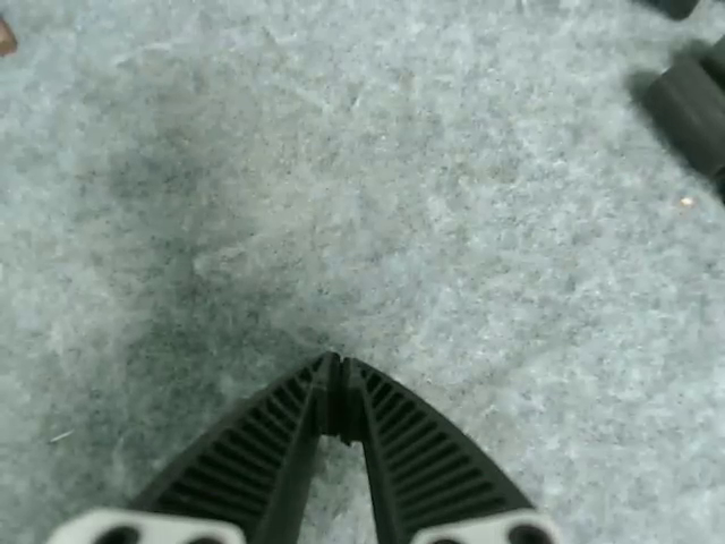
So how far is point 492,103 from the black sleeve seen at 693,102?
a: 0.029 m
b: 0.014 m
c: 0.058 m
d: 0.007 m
c: 0.058 m
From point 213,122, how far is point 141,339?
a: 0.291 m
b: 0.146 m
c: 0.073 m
c: 0.073 m
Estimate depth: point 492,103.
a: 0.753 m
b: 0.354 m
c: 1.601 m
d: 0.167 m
d: 0.167 m
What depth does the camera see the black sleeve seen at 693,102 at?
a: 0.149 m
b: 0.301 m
a: 0.149 m
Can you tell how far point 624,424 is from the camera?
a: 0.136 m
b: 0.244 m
a: 0.136 m
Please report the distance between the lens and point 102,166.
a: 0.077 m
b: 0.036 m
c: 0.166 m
c: 0.166 m
